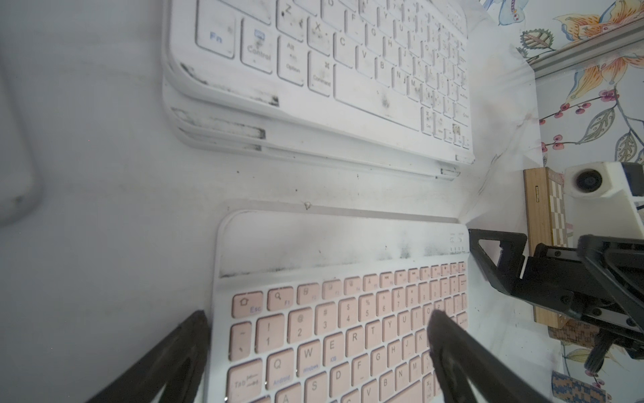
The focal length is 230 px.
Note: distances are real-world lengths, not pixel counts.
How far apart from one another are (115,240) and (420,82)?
0.665 feet

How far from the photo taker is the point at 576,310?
19.5cm

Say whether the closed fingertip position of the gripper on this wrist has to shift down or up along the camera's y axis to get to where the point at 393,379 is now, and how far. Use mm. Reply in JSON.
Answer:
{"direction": "down", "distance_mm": 66}

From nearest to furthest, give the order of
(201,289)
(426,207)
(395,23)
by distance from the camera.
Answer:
(201,289), (395,23), (426,207)

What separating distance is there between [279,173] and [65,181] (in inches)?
3.15

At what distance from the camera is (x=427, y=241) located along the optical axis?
0.622ft

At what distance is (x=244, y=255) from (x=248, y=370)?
0.154ft

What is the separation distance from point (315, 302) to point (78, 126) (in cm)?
12.1

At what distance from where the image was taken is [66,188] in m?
0.076

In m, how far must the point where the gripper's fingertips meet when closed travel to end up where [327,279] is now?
0.034

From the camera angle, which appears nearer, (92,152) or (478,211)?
(92,152)

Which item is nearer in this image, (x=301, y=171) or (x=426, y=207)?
(x=301, y=171)

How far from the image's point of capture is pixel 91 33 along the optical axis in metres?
0.083

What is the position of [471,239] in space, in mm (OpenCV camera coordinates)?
(160, 43, 238)

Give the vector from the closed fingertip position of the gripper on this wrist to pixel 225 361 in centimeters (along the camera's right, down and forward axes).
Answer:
(-4.0, 1.5, 0.1)

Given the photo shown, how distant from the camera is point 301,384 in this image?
114 millimetres

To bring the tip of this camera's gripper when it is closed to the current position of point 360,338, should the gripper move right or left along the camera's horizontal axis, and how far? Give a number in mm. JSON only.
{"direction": "right", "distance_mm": 25}

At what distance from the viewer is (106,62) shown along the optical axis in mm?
85

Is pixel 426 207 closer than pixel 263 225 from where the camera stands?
No

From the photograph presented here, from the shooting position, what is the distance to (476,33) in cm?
31.0

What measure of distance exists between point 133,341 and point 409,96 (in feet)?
0.639

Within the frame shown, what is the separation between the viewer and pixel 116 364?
0.080m

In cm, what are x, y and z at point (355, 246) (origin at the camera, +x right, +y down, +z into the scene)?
(2.3, 2.9, 14.3)

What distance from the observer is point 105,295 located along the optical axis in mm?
80

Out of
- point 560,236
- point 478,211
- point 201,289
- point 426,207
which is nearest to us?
point 201,289

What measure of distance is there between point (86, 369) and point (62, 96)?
0.088 meters

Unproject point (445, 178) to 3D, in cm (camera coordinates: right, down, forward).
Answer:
(11.8, -1.6, 21.1)
